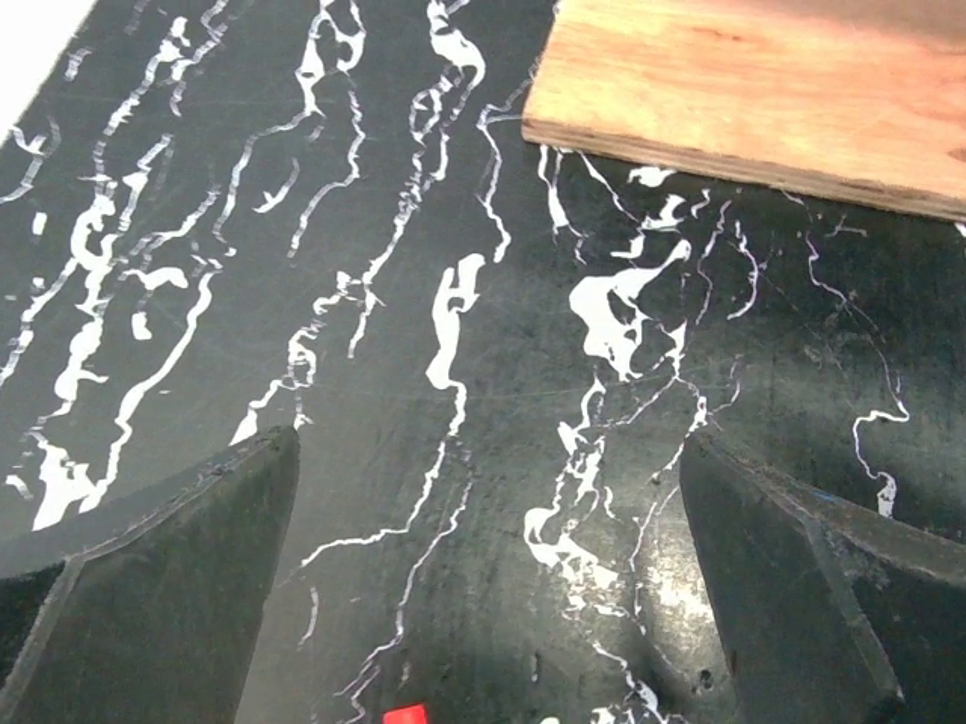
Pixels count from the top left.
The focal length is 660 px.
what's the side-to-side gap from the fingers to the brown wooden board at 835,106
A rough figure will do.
Right by 126mm.
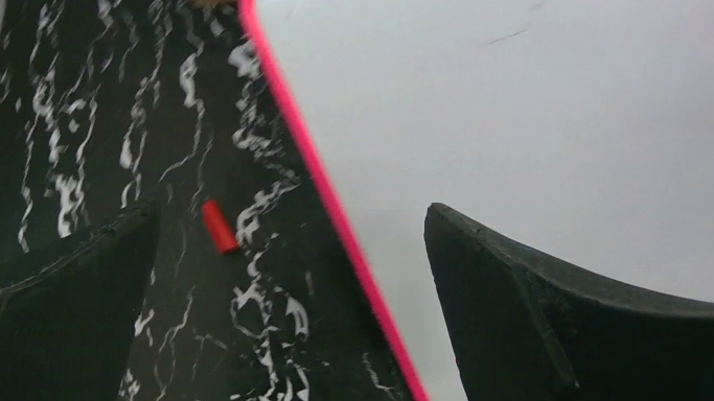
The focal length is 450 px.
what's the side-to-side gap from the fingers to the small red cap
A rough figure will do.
Left by 54mm.
